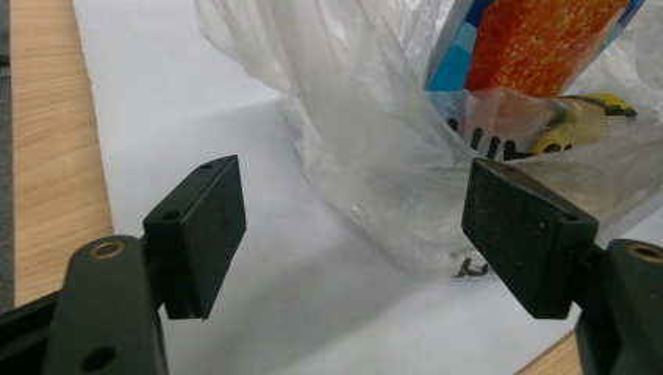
Range to the spot at (466, 282)?
(1) 0.077 m
(2) 0.017 m
(3) 0.165 m
(4) 0.036 m

3

Range to the spot at (447, 150)?
(1) 0.317 m
(2) 0.476 m
(3) 0.211 m
(4) 0.140 m

4

Range to the spot at (38, 258)?
(1) 0.071 m
(2) 0.150 m

2

Range to the spot at (240, 299)?
(1) 0.143 m
(2) 0.211 m
(3) 0.097 m
(4) 0.311 m

1

Range to the spot at (105, 205)?
(1) 0.078 m
(2) 0.796 m
(3) 0.169 m
(4) 0.367 m

3

Range to the spot at (397, 233)?
(1) 0.170 m
(2) 0.293 m

1

